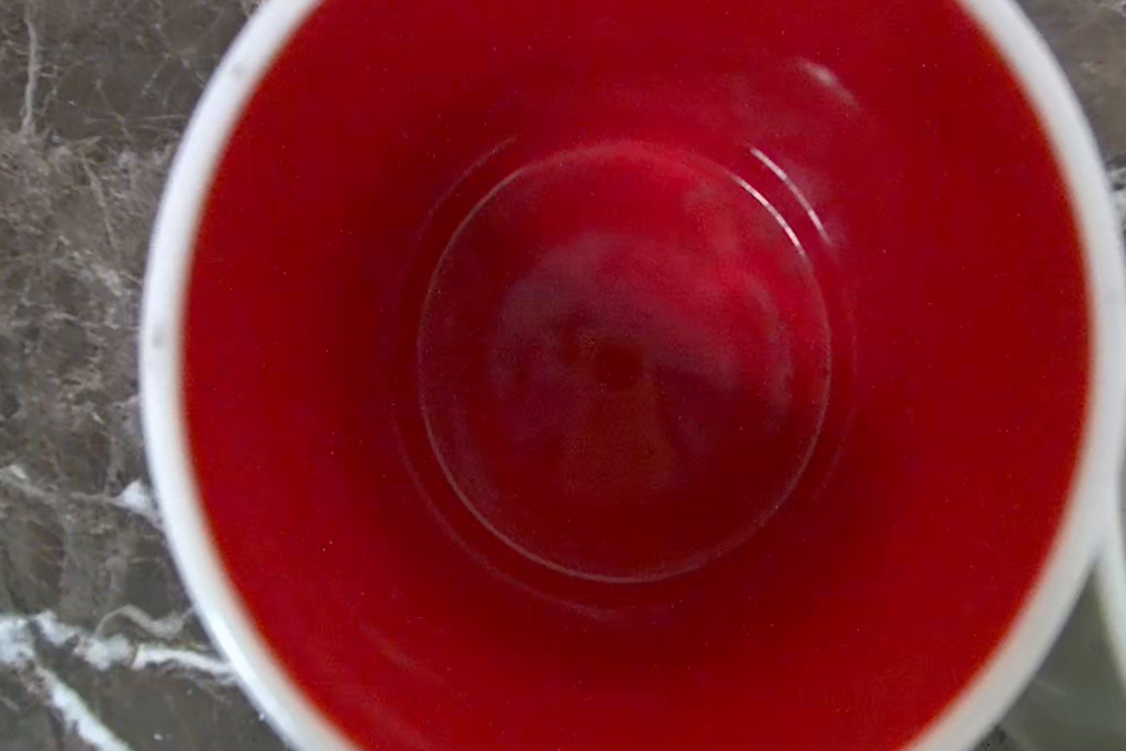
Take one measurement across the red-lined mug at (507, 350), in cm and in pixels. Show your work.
Physical span ≈ 8.2 cm
Opposite edges: (141, 331), (1119, 383)
Span in pixels = √((1119 − 141)² + (383 − 331)²) = 979 px
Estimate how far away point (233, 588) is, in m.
0.063
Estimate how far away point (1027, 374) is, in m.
0.075
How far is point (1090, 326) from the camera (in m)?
0.066
